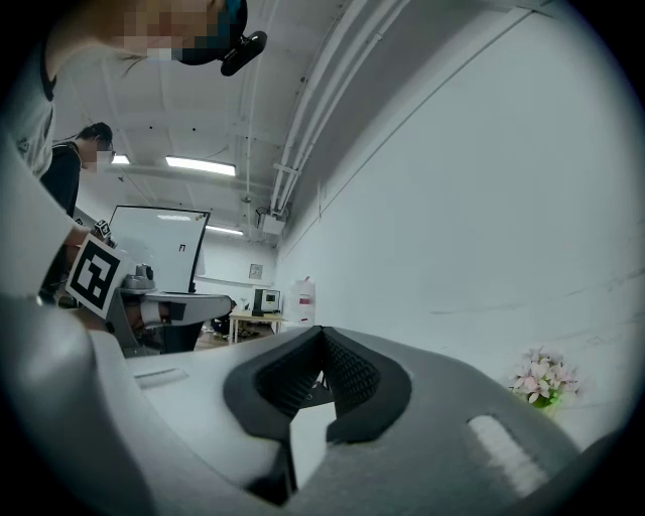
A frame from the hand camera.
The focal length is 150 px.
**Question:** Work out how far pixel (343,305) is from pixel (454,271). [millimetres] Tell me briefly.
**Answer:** A string stretched from pixel (343,305) to pixel (454,271) would measure 772 millimetres.

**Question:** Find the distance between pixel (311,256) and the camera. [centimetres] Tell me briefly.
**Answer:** The depth of pixel (311,256) is 188.1 centimetres.

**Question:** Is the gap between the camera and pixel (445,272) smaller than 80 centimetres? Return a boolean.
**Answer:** true

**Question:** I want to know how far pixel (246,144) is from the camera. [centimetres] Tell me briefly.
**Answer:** From where the picture was taken, pixel (246,144) is about 215.1 centimetres away.

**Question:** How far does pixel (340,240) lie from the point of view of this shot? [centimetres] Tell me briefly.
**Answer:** The z-distance from the camera to pixel (340,240) is 127.6 centimetres.

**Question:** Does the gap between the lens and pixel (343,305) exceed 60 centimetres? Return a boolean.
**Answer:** true

